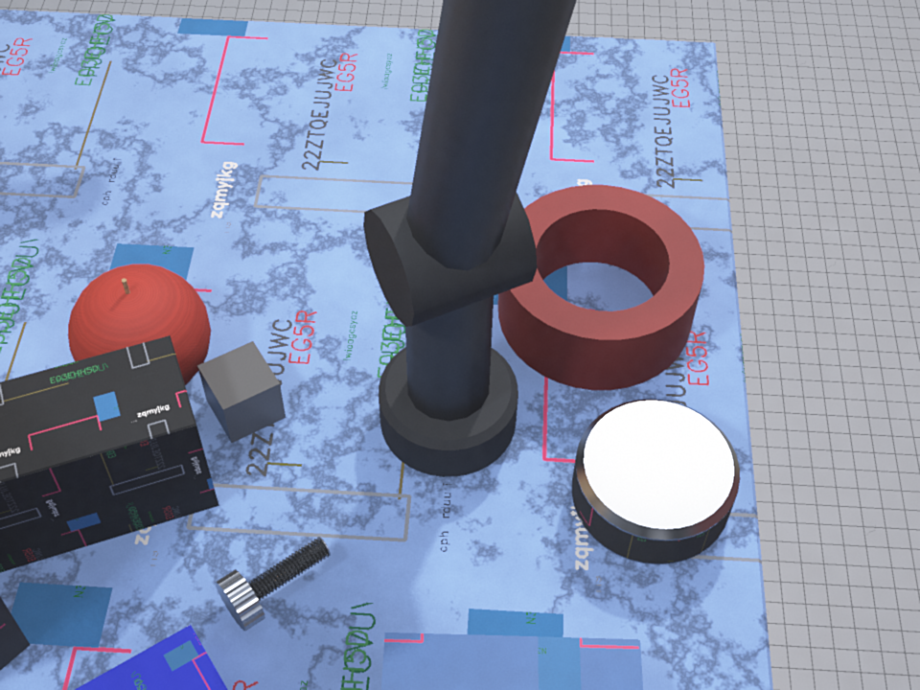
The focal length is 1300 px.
- the can at [655, 481] span across: 83 millimetres
- the block at [241, 391] span across: 39 millimetres
